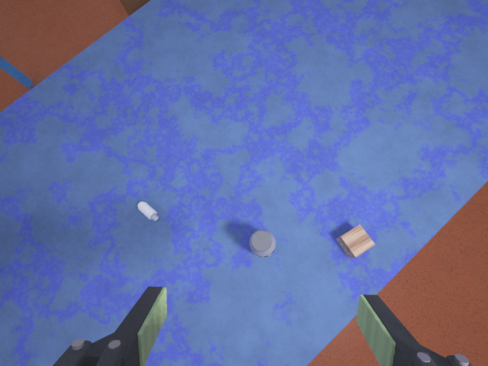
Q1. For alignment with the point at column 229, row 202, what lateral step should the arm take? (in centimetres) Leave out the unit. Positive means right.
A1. -4.8

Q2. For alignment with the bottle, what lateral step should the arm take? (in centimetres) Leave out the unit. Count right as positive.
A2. +1.2

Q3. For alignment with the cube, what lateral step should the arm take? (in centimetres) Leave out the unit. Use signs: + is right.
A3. +17.3

